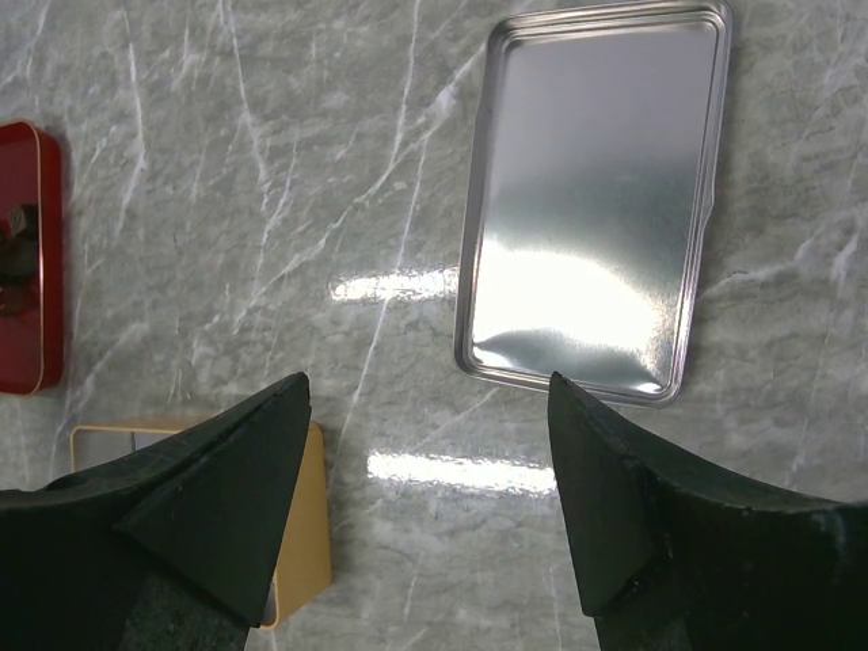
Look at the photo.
Before grasping the lid, should you move the gripper right?
=> yes
How far in front of the tool tip does the lid sit along the tool axis, ignoring sideways offset in centimetres? Leave out the unit.
=> 14.2
